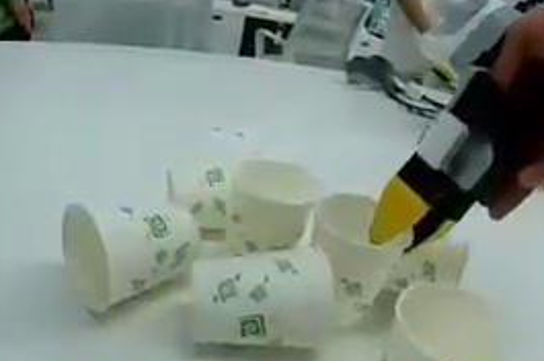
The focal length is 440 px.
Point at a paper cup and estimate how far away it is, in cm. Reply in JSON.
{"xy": [122, 251], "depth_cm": 26.6}
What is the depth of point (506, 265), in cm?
45.6
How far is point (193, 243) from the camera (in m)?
0.313
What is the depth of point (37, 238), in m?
0.322
